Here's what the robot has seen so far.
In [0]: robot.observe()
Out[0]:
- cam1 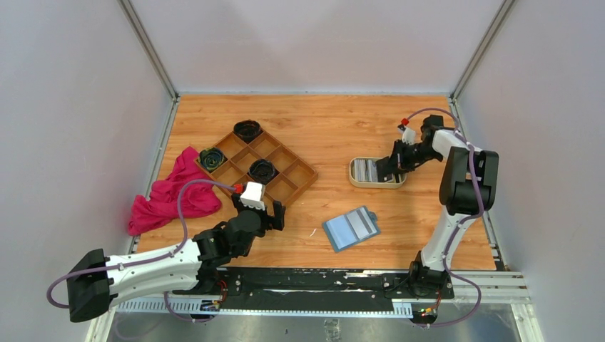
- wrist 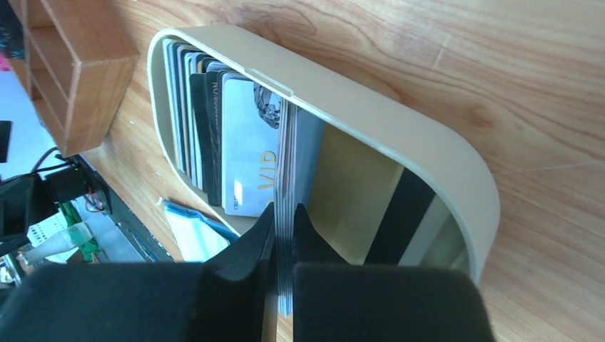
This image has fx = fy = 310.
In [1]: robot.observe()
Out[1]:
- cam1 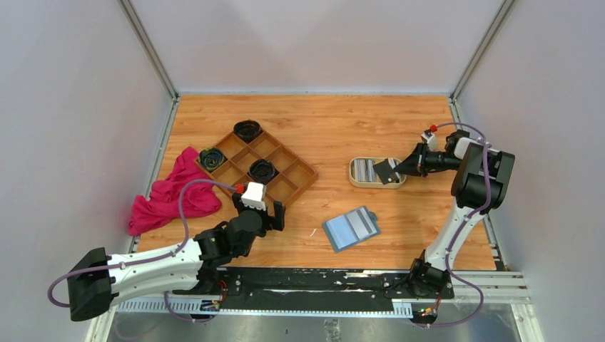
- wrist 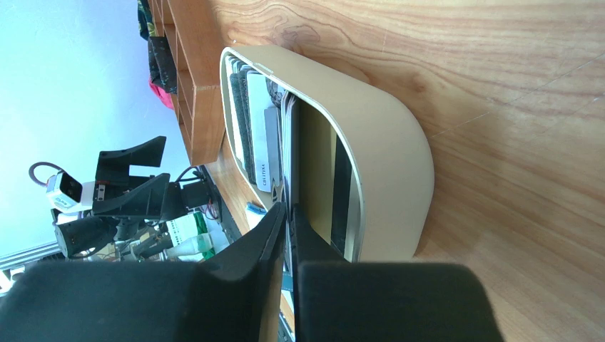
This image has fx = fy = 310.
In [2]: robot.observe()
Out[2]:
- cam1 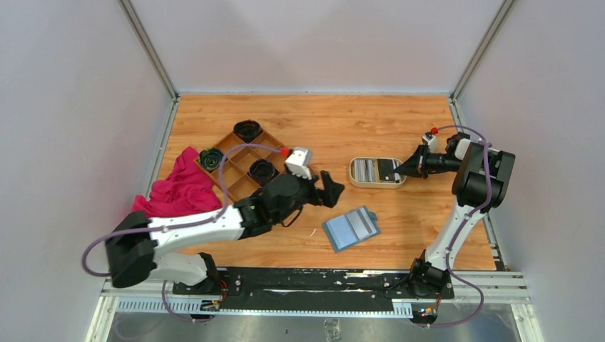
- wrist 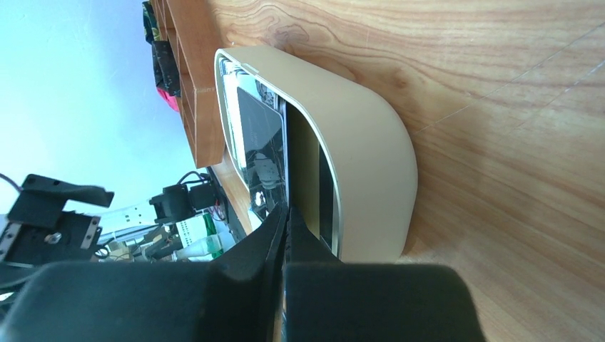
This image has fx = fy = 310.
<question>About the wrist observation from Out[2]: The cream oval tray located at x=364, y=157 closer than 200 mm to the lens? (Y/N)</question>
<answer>Y.</answer>
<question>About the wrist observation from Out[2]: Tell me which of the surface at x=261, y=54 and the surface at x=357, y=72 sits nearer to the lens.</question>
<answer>The surface at x=357, y=72.</answer>
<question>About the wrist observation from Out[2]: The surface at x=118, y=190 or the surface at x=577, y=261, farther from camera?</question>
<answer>The surface at x=118, y=190.</answer>
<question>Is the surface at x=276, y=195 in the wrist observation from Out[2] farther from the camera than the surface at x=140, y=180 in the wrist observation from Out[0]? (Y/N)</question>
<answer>N.</answer>
